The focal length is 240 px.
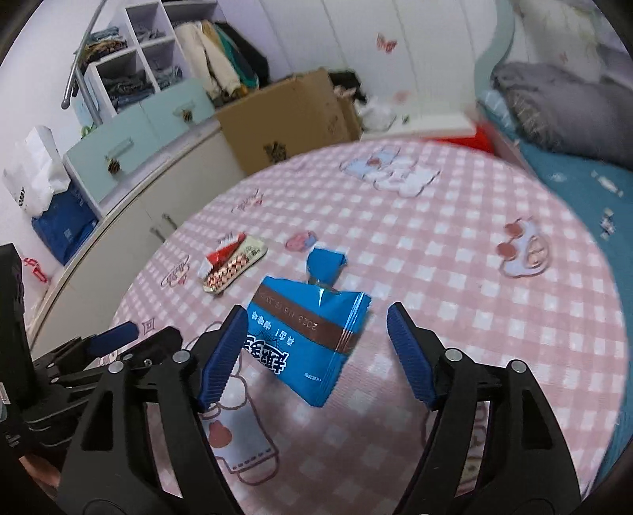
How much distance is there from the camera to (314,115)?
82.1cm

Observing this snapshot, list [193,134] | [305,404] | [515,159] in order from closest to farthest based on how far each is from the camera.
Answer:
[305,404] < [515,159] < [193,134]

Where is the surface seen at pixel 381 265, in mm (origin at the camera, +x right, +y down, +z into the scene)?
(47, 16, 179)

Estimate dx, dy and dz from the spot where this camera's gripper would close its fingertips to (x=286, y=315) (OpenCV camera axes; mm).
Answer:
(-20, 5, 7)

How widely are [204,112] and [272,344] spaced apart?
3.948ft

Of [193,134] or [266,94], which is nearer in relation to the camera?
[266,94]

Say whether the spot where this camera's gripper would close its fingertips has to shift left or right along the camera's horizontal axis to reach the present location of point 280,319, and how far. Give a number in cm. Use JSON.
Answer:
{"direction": "left", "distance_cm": 2.3}

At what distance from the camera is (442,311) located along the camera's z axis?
134mm

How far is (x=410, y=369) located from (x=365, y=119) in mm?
1364

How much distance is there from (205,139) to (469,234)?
1048mm

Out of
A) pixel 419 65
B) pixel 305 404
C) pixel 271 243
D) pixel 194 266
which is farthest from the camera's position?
pixel 419 65

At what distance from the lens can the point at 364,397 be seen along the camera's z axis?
0.372 ft

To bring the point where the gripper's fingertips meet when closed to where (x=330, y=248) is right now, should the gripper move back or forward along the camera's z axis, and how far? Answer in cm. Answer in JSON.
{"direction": "forward", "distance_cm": 8.4}

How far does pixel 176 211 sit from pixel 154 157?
0.877 ft

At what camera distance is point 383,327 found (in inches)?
5.61

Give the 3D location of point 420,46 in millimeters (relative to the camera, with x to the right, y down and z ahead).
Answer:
(584, -1123, 957)

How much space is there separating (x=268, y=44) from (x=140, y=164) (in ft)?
3.518

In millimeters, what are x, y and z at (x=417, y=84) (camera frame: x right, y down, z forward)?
(591, -952, 1138)

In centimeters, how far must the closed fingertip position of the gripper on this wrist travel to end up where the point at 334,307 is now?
0.9

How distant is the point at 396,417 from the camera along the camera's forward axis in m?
0.099

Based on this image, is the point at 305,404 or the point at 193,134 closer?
the point at 305,404

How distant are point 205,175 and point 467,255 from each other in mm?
1003

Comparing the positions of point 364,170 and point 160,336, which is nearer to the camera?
point 160,336

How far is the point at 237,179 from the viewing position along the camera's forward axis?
1.090 m

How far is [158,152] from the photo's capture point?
0.795 meters

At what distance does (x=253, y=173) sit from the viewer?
3.593 feet

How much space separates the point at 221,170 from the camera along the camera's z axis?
99.7 centimetres
